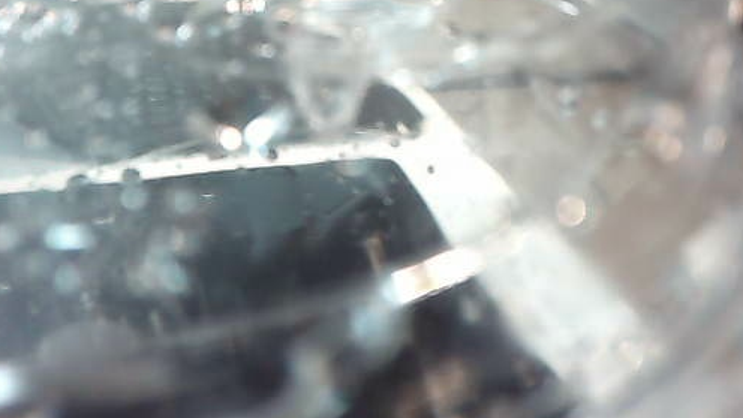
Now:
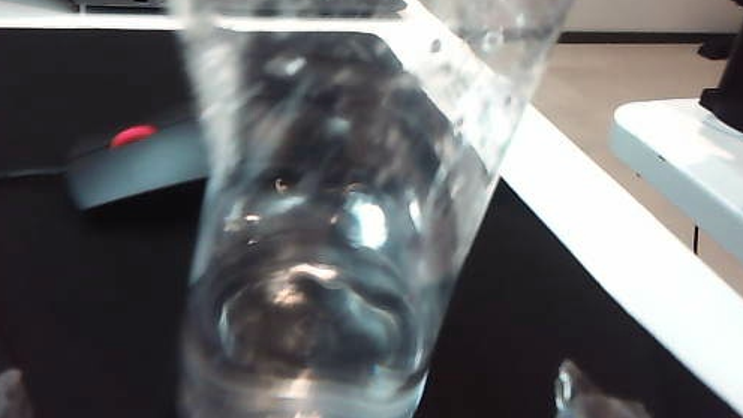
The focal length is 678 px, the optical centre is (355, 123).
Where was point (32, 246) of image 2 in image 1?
out of view
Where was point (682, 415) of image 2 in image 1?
out of view
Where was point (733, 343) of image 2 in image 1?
out of view
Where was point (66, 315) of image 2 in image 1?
out of view
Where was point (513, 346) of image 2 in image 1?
out of view
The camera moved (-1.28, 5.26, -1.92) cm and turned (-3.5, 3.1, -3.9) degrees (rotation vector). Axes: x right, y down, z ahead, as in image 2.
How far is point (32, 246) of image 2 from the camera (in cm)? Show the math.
Match in image 1: out of view, so can't triangulate
Depth: about 22.1 cm
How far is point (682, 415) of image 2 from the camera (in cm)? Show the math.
Match in image 1: out of view, so can't triangulate
Depth: about 19.8 cm
